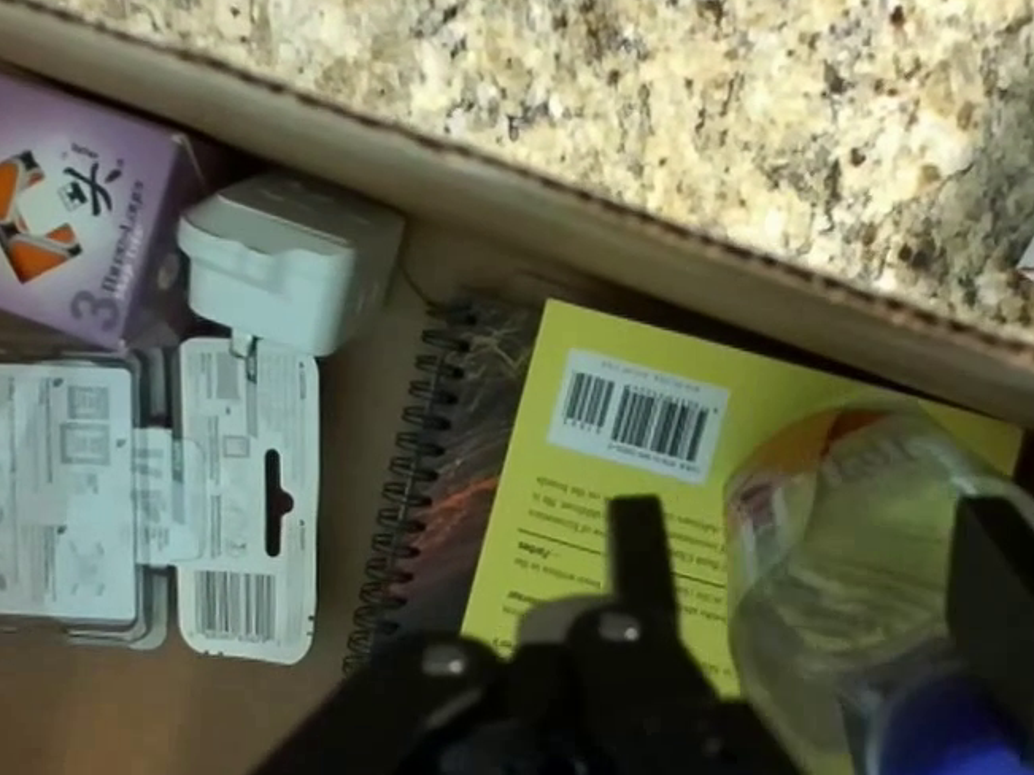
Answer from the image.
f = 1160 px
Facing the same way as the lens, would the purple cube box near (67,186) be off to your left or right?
left
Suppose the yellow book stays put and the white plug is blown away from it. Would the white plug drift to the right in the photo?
no
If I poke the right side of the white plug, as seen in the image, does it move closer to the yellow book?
no
